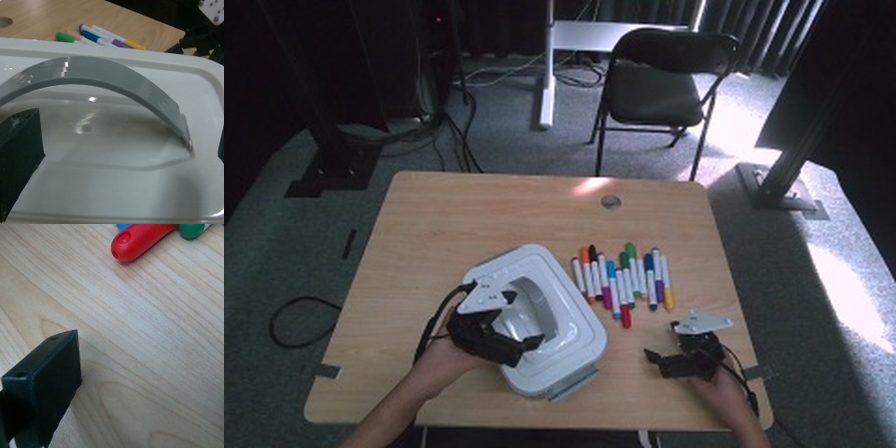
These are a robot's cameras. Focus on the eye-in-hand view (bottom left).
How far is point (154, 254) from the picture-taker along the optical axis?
13.4cm

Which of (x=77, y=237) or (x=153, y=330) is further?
(x=77, y=237)

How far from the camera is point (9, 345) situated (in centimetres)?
11.8

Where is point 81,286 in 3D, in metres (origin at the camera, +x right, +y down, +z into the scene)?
(-0.016, -0.027, 0.130)

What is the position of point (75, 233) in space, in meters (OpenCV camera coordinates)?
(-0.023, -0.066, 0.151)

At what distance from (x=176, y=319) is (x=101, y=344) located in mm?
40

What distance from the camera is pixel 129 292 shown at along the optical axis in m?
0.124

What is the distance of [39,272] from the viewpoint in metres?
0.139

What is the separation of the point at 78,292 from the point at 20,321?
0.108 feet

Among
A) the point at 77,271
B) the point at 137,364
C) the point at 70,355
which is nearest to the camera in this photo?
the point at 70,355

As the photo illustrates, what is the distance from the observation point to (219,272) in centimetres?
12.2

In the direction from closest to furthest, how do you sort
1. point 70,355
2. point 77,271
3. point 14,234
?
point 70,355, point 77,271, point 14,234

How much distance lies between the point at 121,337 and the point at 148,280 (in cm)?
3.8

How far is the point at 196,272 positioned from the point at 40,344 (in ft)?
0.302

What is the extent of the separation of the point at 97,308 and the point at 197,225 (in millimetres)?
76

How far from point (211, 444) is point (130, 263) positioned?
10.1 cm

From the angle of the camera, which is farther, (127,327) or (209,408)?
(127,327)

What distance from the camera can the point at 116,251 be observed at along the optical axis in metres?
0.124

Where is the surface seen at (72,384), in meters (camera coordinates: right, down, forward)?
(-0.014, 0.017, 0.086)

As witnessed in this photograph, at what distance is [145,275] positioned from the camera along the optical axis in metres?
0.128

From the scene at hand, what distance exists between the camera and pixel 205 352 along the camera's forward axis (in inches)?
4.01

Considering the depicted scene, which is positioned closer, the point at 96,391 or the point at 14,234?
the point at 96,391

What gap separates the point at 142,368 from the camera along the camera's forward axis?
0.338 ft
